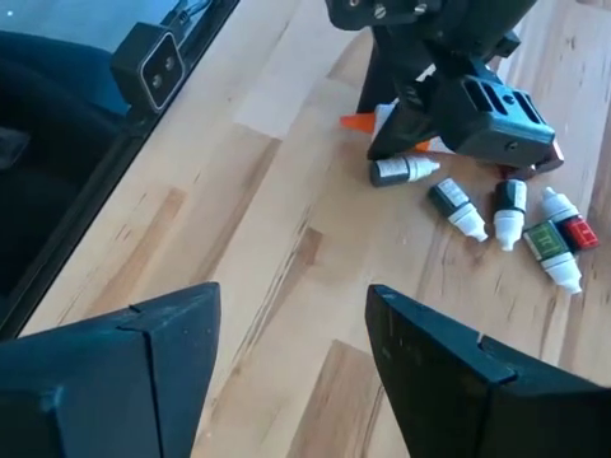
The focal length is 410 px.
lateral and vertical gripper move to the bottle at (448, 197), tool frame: Right by 4.6 inches, down by 0.8 inches.
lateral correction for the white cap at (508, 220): Right.
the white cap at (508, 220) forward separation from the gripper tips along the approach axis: 6.3 inches.
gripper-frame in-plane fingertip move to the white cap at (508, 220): Right by 6.1 inches, down by 1.3 inches.
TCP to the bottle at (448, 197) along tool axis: 6.7 inches.
